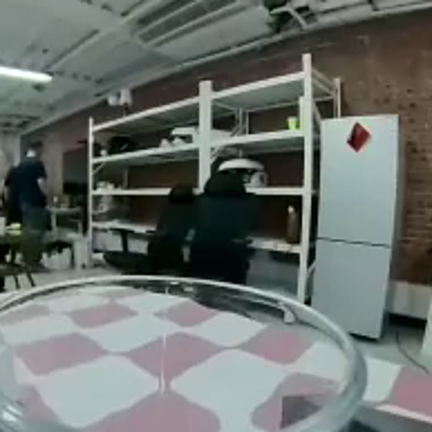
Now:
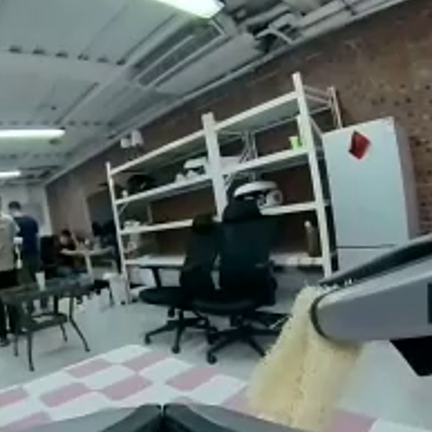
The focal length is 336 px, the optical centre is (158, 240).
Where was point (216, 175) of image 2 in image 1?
[203, 146]
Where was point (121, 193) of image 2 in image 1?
[100, 152]
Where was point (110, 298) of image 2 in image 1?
[71, 259]
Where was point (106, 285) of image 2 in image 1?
[68, 245]
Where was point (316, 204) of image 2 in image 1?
[304, 191]
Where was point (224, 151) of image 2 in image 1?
[216, 123]
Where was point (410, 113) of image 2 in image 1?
[412, 118]
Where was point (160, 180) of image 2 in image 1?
[143, 144]
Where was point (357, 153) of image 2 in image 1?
[355, 145]
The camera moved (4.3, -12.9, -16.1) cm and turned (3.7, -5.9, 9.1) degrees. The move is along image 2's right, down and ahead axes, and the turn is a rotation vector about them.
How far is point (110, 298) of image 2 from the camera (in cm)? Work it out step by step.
Same point in image 1: (71, 259)
Lens distortion: small
Without the rotation = (71, 259) rotated by (-3.7, 5.9, -9.1) degrees = (112, 291)
Disparity in y = 291 - 298 = -7 px, too small to triangulate
Depth: about 473.6 cm
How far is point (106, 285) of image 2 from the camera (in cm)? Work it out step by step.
Same point in image 1: (68, 245)
Lens distortion: small
Without the rotation = (68, 245) rotated by (-3.7, 5.9, -9.1) degrees = (107, 278)
Disparity in y = 278 - 285 = -7 px, too small to triangulate
Depth: about 494.3 cm
